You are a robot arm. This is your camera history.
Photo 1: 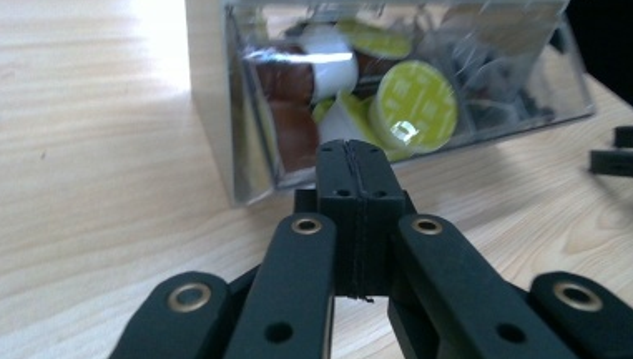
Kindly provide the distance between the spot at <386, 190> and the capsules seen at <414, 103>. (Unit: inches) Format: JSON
{"estimate_in": 5.1}
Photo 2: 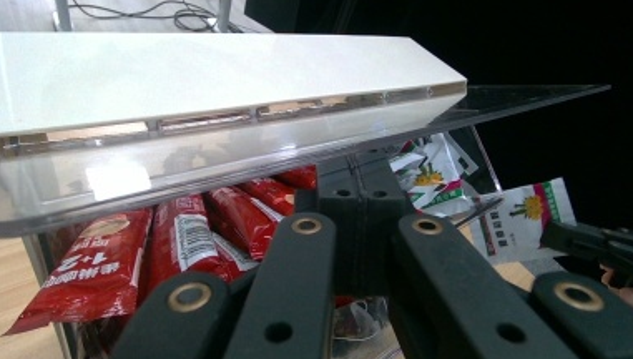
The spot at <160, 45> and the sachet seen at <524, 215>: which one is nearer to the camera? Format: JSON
{"estimate": "spot at <160, 45>"}
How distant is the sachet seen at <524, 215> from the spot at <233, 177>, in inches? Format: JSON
{"estimate_in": 11.5}
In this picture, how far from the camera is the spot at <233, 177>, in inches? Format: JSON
{"estimate_in": 3.9}
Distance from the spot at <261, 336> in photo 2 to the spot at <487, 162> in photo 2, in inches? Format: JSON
{"estimate_in": 10.0}
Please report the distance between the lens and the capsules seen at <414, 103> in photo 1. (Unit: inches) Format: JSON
{"estimate_in": 8.1}
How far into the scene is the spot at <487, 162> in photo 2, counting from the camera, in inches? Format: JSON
{"estimate_in": 10.3}
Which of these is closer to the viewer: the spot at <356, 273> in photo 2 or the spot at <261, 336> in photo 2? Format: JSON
{"estimate": "spot at <261, 336> in photo 2"}
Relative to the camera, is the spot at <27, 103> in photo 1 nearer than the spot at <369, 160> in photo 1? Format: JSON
{"estimate": false}
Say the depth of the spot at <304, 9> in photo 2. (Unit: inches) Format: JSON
{"estimate_in": 73.1}
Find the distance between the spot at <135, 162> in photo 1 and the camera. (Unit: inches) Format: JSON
{"estimate_in": 10.0}
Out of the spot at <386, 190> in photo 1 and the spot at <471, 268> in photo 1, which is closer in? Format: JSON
{"estimate": "spot at <471, 268> in photo 1"}
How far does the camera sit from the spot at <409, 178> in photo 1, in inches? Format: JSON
{"estimate_in": 11.8}
